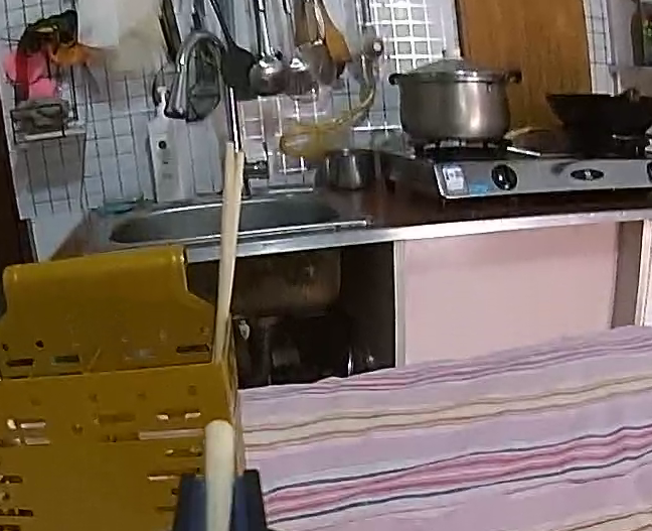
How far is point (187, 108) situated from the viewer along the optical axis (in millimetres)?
1414

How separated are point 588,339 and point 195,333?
0.387m

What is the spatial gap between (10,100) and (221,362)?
4.770ft

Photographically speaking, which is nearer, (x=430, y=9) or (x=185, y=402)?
(x=185, y=402)

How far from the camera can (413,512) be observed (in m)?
0.344

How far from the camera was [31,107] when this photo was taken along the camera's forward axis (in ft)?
4.159

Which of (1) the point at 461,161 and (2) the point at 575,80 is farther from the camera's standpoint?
(2) the point at 575,80

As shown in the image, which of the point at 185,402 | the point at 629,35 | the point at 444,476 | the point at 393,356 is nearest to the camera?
the point at 185,402

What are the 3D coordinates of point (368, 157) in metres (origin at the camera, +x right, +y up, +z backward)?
(0.112, 0.272, -1.555)

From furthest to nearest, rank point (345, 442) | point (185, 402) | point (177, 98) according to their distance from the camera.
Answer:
point (177, 98)
point (345, 442)
point (185, 402)

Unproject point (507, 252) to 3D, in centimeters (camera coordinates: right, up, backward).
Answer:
(36.6, 3.1, -120.9)

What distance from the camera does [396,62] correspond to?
1.584 metres

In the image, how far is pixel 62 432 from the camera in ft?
0.862

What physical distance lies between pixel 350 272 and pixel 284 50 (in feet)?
1.968

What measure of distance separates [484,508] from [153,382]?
0.211 m

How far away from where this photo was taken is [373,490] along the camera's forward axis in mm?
368

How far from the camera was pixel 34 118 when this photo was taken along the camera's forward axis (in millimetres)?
1274

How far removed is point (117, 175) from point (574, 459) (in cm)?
138.1

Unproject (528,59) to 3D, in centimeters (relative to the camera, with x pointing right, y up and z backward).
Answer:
(60.0, 59.3, -166.4)

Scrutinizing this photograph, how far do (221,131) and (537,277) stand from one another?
2.683 feet

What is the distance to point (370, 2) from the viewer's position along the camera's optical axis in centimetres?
153.0

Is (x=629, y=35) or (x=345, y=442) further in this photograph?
(x=629, y=35)

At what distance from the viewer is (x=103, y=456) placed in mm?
268
